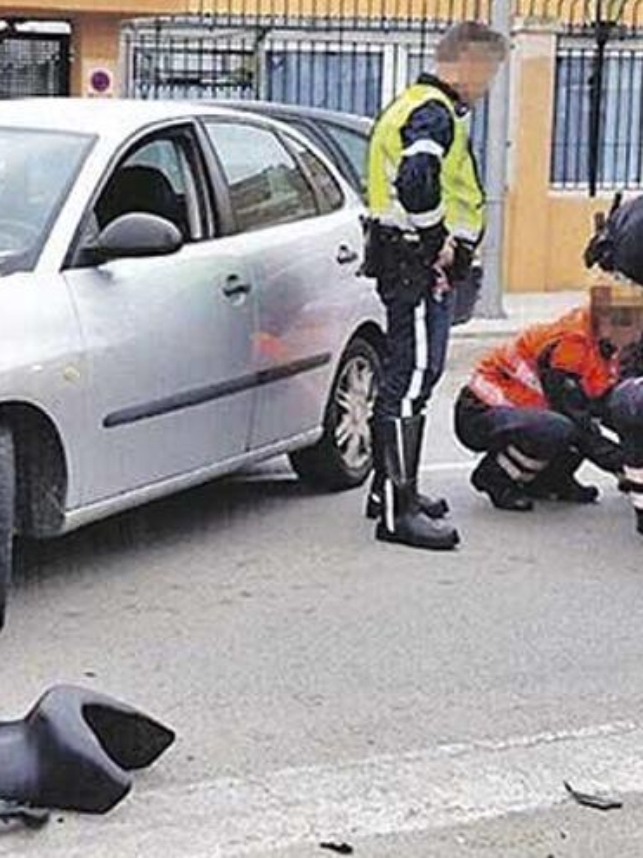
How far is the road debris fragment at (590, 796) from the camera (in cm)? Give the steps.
Opposite edges: (564, 790), (624, 806)
Actual span ≈ 14.5 cm
Span in the image = √((624 − 564)² + (806 − 790)²) = 62 px
Focal length ≈ 2000 px
Depth = focal length × actual span / span in the image = 2000 × 14.5 / 62 = 467.7 cm
